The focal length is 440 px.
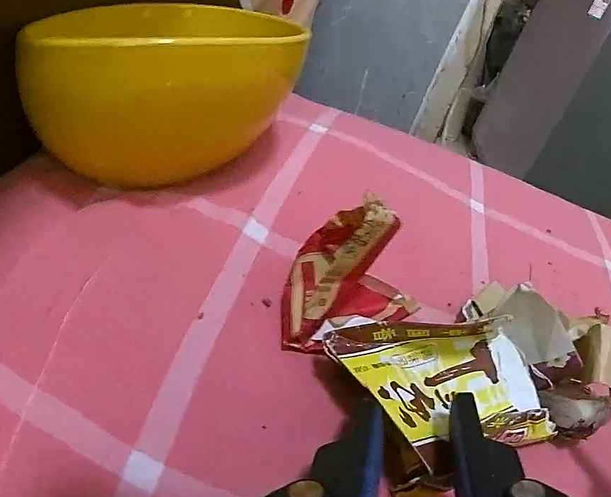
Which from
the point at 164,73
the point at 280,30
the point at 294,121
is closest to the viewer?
the point at 164,73

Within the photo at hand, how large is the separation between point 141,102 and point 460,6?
0.561m

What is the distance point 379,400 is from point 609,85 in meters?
1.102

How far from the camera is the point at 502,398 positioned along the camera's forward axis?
127 millimetres

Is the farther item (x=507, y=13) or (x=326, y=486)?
(x=507, y=13)

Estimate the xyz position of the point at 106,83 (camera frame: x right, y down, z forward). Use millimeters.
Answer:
(-69, -55, 128)

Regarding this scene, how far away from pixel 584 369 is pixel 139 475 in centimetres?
14.8

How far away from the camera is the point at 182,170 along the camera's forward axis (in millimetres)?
175

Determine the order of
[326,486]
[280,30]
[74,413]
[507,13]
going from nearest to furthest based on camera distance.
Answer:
[326,486] → [74,413] → [280,30] → [507,13]

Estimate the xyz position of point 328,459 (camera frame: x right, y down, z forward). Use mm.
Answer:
(4, 47, 89)

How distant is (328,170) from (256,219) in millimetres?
60

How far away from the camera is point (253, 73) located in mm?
153

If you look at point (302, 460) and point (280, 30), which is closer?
point (302, 460)

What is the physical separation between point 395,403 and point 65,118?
15.1 cm

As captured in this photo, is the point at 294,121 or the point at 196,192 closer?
the point at 196,192

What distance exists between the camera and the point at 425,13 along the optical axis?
54.8cm

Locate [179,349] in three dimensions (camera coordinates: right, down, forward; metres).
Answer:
(-0.040, 0.030, 0.128)

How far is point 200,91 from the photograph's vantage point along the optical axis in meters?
0.144

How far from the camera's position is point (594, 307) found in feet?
0.676

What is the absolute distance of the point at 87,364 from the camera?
11.2 cm

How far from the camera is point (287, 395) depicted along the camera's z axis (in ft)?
0.423

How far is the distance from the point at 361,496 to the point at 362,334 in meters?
0.061

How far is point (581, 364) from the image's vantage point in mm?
128
